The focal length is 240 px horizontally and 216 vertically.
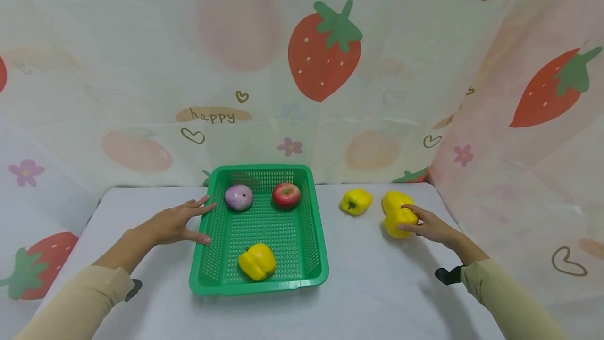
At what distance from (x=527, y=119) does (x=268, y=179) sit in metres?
0.628

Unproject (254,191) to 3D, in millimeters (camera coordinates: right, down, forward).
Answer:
(-148, 69, 712)

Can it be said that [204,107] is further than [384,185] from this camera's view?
No

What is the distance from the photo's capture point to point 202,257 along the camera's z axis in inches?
19.52

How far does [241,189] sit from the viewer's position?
0.665 meters

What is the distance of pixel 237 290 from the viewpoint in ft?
1.455

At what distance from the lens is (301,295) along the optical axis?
545mm

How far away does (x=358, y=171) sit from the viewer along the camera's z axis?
758 mm

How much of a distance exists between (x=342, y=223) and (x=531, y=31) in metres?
0.627

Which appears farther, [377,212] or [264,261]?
[377,212]

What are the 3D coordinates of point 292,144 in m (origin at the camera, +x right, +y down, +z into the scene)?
(-0.034, -0.075, 0.643)

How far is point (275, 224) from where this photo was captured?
0.664 metres

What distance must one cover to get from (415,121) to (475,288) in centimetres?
40.5

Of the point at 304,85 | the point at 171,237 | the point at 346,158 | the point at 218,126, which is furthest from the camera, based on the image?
the point at 346,158

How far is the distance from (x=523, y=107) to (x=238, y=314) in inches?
30.84

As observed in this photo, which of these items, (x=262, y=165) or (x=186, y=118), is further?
(x=262, y=165)

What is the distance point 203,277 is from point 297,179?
0.347m

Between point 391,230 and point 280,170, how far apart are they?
0.346 meters

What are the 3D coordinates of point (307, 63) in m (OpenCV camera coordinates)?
(0.005, -0.226, 0.465)

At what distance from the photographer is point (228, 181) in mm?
674

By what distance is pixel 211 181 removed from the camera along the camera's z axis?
62.1 cm

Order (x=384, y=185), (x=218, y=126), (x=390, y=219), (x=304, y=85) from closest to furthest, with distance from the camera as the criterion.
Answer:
1. (x=304, y=85)
2. (x=218, y=126)
3. (x=390, y=219)
4. (x=384, y=185)

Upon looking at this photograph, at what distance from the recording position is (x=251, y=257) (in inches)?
20.55
